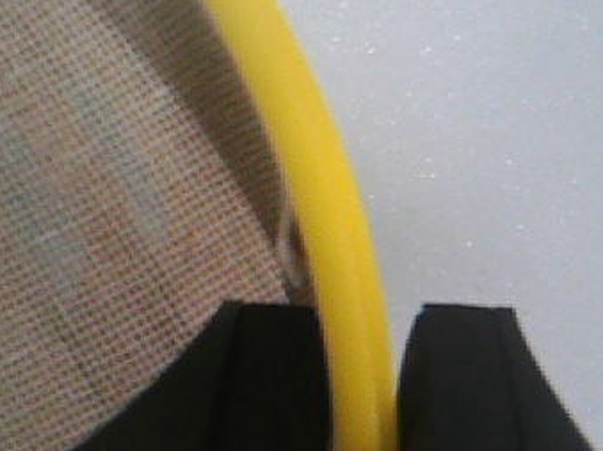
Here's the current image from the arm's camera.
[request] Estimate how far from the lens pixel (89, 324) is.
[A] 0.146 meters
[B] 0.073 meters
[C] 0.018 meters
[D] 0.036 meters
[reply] [A] 0.146 meters
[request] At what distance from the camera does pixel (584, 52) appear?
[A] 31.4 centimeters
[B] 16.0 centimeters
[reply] [B] 16.0 centimeters
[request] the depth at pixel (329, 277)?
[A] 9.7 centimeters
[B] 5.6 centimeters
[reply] [A] 9.7 centimeters
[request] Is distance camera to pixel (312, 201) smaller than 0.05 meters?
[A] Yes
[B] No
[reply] [B] No
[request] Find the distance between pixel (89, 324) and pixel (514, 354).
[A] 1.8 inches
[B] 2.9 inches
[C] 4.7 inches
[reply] [B] 2.9 inches
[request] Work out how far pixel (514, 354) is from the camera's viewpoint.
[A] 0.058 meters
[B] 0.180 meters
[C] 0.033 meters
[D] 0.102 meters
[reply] [D] 0.102 meters
